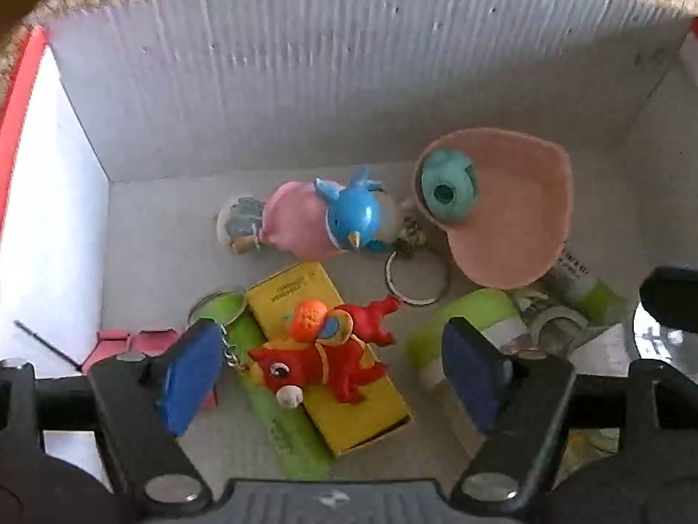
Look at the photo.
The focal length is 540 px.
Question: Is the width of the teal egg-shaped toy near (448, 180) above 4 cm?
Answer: no

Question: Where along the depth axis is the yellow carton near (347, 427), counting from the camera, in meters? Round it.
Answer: 0.17 m

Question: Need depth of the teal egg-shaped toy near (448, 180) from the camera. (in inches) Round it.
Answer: 8 in

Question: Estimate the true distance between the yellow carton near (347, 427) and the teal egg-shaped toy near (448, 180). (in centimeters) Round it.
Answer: 10 cm

